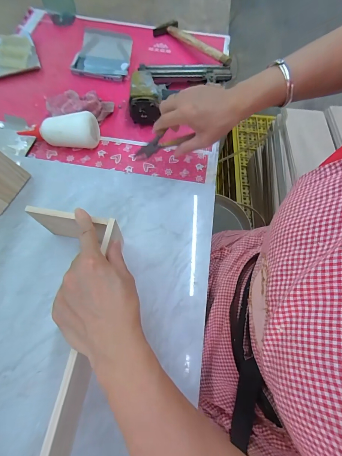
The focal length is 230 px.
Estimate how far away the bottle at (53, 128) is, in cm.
45.1
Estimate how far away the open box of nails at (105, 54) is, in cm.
56.3
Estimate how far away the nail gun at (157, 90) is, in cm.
50.4
